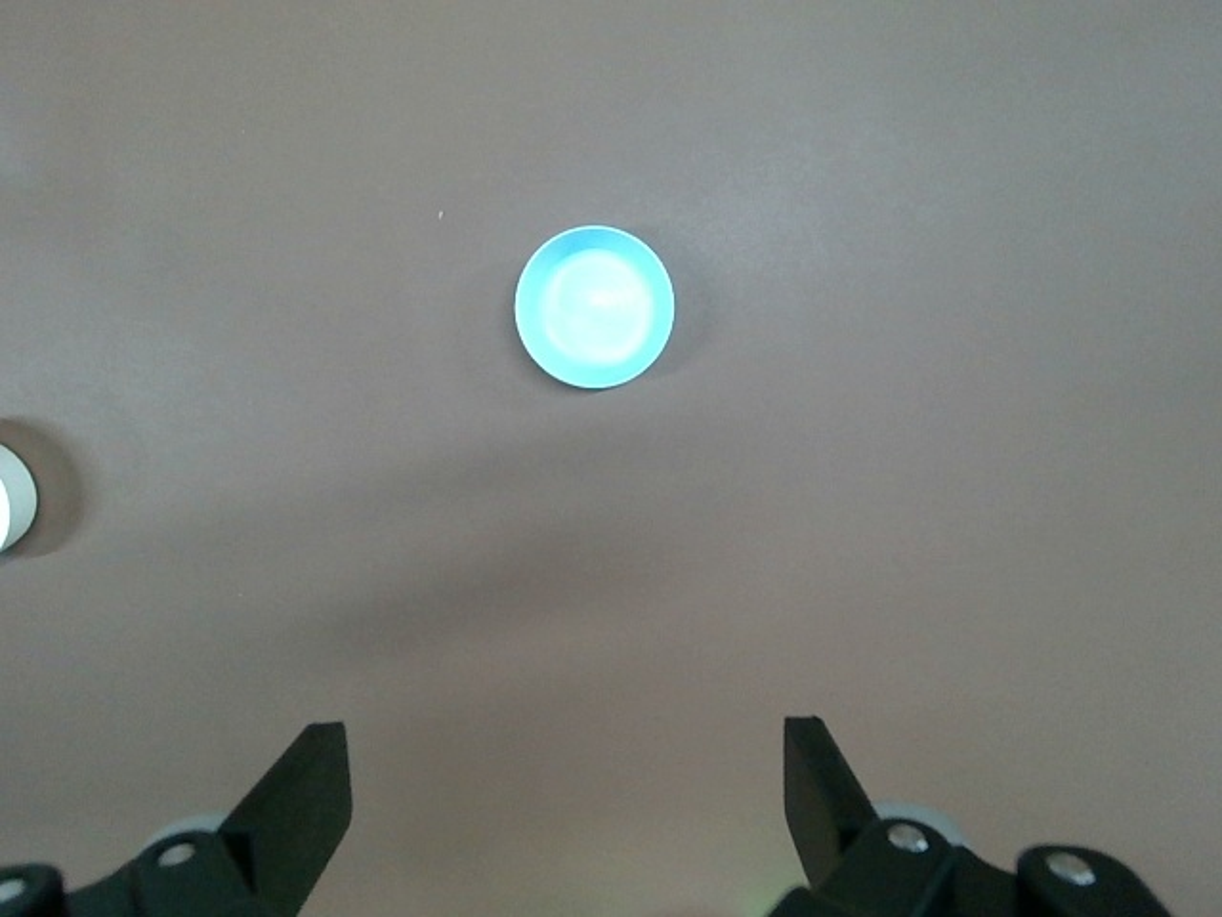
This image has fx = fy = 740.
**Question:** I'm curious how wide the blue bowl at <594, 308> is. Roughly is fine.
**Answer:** 0.12 m

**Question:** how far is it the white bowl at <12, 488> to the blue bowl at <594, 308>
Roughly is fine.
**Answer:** 0.51 m

